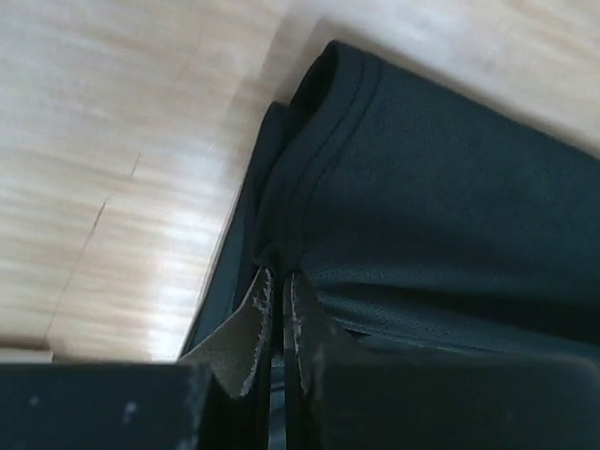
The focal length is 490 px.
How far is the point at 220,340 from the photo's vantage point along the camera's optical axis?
0.093 metres

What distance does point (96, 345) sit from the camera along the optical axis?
219mm

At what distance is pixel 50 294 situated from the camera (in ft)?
0.644

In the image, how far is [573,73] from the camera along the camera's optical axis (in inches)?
6.80

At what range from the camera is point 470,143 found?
0.178 metres

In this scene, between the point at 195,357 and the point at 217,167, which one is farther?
the point at 217,167

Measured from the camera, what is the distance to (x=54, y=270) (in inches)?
7.44

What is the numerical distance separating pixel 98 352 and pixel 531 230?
19.8 cm

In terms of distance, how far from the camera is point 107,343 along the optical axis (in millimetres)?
219

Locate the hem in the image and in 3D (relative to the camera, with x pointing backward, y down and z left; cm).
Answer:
(318, 153), at (-16.9, -2.4, -0.6)

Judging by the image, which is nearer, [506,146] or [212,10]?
[212,10]

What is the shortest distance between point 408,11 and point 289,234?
3.31 inches

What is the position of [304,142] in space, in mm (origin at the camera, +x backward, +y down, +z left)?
(-165, -27, -1)

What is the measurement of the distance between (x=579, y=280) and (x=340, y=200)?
13.2cm

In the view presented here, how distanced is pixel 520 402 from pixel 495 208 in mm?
178

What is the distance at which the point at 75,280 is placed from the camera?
194mm

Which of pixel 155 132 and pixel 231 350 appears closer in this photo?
pixel 231 350

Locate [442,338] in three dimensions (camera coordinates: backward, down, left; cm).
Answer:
(-22.1, 5.1, -6.3)
